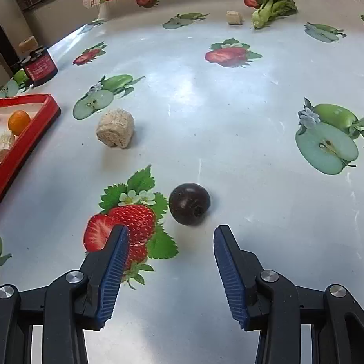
depth of the beige block near (115, 128) (centimetres) = 19.5
depth of the dark plum near (189, 203) (centimetres) = 15.1
depth of the spot at (247, 92) (centimetres) = 23.2
depth of the spot at (197, 335) (centimetres) = 12.3
depth of the greens near (271, 2) (centimetres) = 32.8
